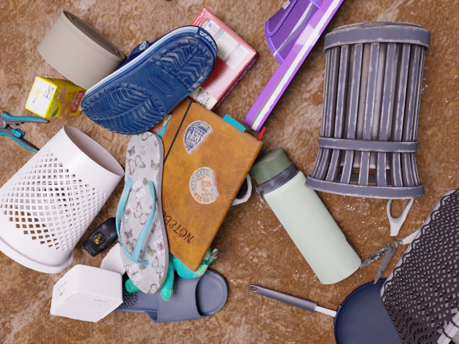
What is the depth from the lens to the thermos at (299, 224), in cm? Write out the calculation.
Edges: (262, 156), (348, 277)
Real size across the line of sight ≈ 24.5 cm
Size in pixels = √((348 − 262)² + (277 − 156)²) = 148 px
Focal length ≈ 440 px
Distance from the camera = focal length × real size ÷ size in pixels = 440 × 24.5 ÷ 148 = 72.8 cm
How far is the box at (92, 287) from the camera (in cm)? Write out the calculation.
Edges: (50, 311), (124, 271)
Real size across the line of sight ≈ 15.3 cm
Size in pixels = √((124 − 50)² + (311 − 271)²) = 84 px
Distance from the camera = focal length × real size ÷ size in pixels = 440 × 15.3 ÷ 84 = 80.1 cm
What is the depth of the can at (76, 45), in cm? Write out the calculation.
Edges: (52, 26), (110, 74)
Real size across the line of sight ≈ 12.7 cm
Size in pixels = √((110 − 52)² + (74 − 26)²) = 75 px
Distance from the camera = focal length × real size ÷ size in pixels = 440 × 12.7 ÷ 75 = 74.5 cm
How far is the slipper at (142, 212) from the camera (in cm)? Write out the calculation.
Edges: (136, 134), (145, 293)
Real size across the line of sight ≈ 26.1 cm
Size in pixels = √((145 − 136)² + (293 − 134)²) = 159 px
Distance from the camera = focal length × real size ÷ size in pixels = 440 × 26.1 ÷ 159 = 72.2 cm
